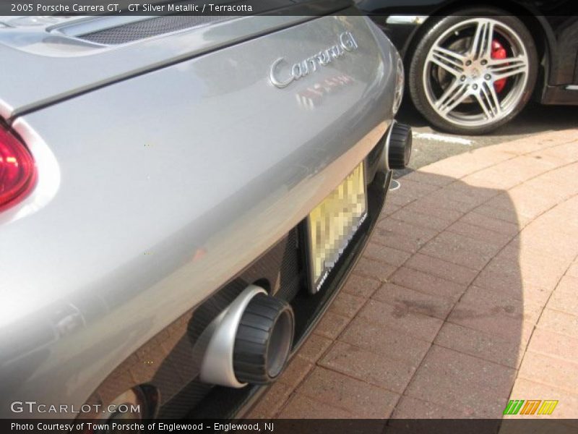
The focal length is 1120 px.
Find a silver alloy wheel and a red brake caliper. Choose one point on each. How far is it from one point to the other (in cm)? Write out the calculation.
Silver alloy wheel: pixel (475, 72), depth ≈ 478.5 cm
Red brake caliper: pixel (498, 55), depth ≈ 480.5 cm
Offset across the image ≈ 12.8 cm
Depth offset = 480.5 − 478.5 = 2.0 cm
Distance = √(offset across the image² + depth offset²) = √(12.8² + 2.0²) = 13.0 cm
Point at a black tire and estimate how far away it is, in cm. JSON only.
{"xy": [438, 33], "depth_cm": 474.4}
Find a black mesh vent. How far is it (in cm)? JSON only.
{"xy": [148, 28], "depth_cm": 250.3}
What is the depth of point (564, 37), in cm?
467.8
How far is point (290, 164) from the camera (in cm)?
245.6
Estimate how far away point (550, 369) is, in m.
3.136
